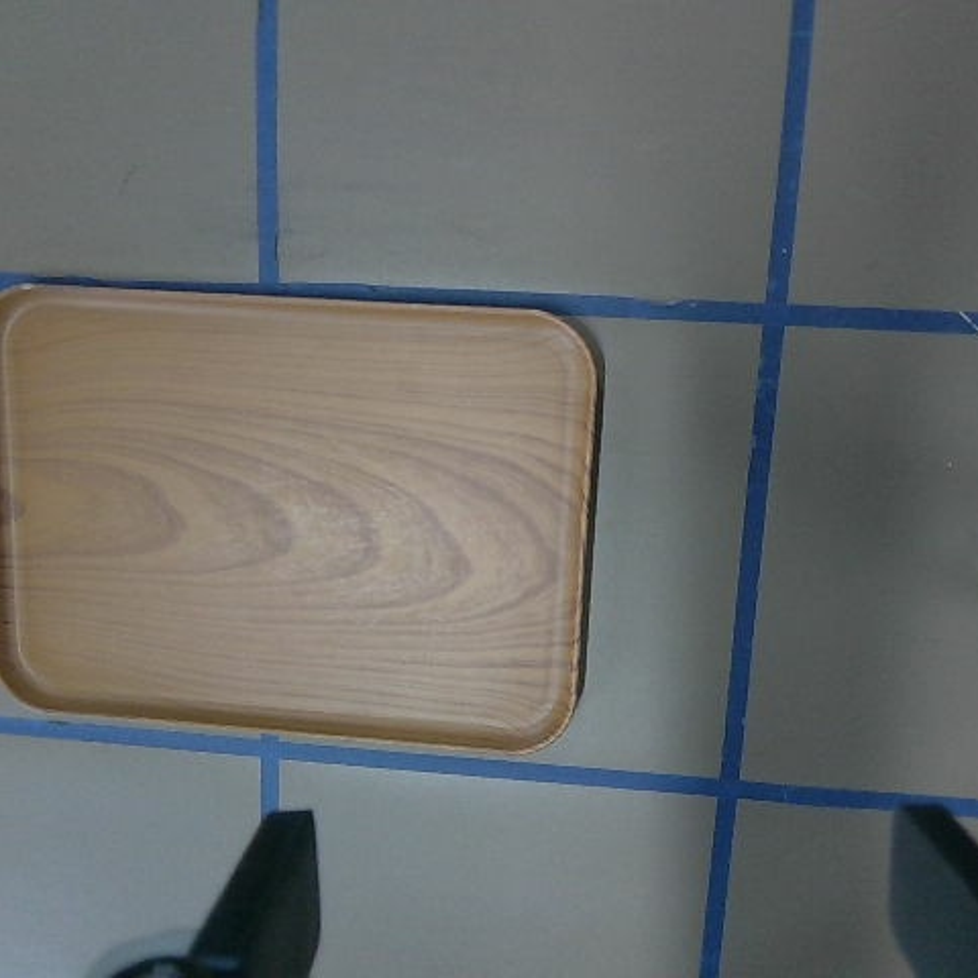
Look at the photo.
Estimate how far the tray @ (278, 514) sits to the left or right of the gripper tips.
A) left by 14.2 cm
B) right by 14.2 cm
A)
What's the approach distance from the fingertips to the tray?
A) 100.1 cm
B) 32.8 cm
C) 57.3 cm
B)
